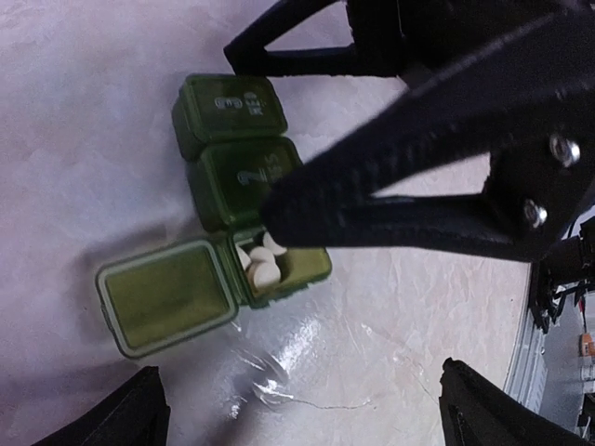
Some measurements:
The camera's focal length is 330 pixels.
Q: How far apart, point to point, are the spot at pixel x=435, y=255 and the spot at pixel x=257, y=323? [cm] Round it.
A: The distance is about 14 cm.
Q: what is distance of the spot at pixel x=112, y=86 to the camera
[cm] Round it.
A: I'd say 11 cm.
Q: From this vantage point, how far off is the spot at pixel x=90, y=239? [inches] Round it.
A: The depth is 4 in.
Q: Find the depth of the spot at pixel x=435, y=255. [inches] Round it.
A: It's 8 in away.
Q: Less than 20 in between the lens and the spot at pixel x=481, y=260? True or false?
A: True
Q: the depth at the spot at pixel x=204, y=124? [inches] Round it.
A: It's 4 in away.
